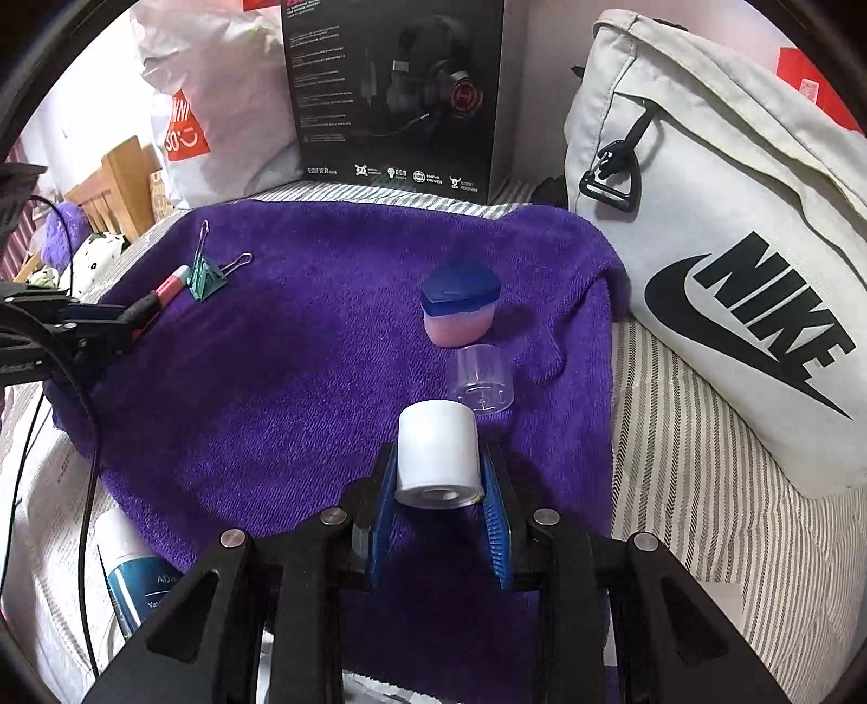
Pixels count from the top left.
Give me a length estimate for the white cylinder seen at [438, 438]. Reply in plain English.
I make the white cylinder seen at [438, 438] about 1.5 inches.
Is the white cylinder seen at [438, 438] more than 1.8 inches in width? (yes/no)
no
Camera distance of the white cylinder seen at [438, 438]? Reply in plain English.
That's 4.1 inches.
